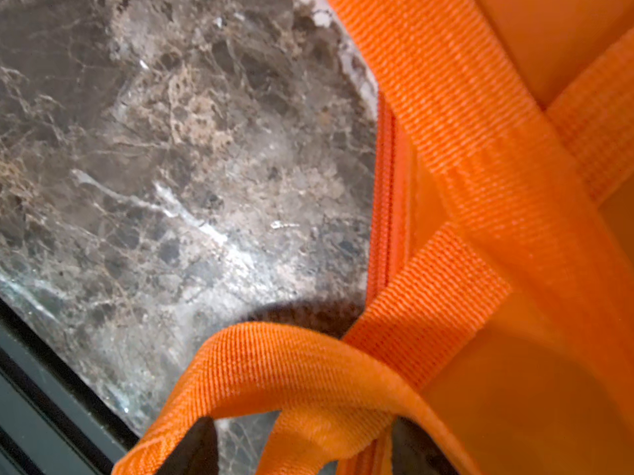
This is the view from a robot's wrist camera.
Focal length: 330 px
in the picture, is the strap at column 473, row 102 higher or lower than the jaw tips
higher
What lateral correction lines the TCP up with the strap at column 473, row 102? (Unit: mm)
43 mm to the right
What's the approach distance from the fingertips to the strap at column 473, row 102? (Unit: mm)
roughly 31 mm
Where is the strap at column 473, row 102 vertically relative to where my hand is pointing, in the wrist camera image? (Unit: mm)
80 mm up
